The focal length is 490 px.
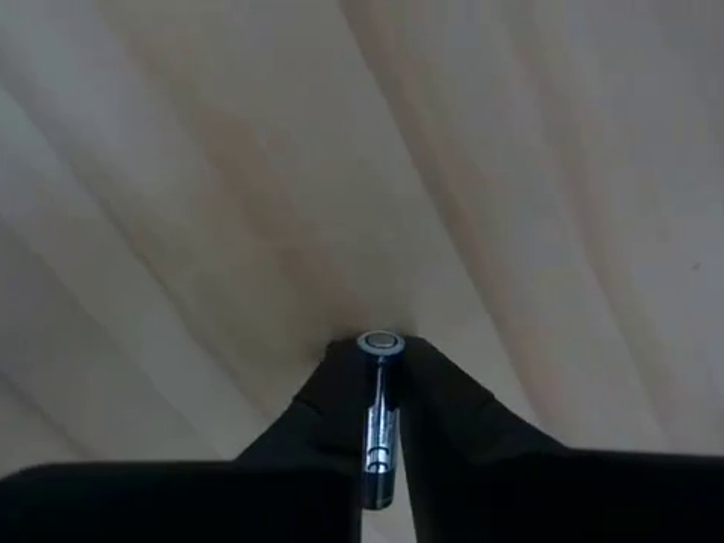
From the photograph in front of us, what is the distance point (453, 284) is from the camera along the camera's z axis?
0.331ft

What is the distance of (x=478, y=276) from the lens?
10.2 cm

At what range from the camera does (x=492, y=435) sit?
0.065 meters

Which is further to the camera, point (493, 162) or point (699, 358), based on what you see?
point (699, 358)

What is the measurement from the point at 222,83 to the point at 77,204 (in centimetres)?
3.2

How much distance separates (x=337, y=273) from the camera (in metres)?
0.094

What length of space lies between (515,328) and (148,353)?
0.248 ft

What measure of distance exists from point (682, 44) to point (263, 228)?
8.4 cm

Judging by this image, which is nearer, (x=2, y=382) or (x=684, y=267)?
(x=2, y=382)

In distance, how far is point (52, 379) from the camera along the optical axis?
0.088 metres

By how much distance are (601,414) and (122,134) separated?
12.1cm

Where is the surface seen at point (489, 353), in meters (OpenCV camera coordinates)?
(0.027, 0.018, 0.109)

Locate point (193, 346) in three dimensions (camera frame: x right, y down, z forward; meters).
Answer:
(-0.032, 0.014, 0.092)

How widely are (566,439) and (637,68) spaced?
0.276 feet

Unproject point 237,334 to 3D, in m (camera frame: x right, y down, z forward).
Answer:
(-0.024, 0.012, 0.094)

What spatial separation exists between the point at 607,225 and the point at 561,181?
1.5 cm

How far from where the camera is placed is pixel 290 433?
6.4 centimetres

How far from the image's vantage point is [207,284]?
8.9 cm

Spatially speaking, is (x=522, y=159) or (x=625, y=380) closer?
(x=522, y=159)

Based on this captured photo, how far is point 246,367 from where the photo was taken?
9.7cm

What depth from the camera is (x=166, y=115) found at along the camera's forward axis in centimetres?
7.7
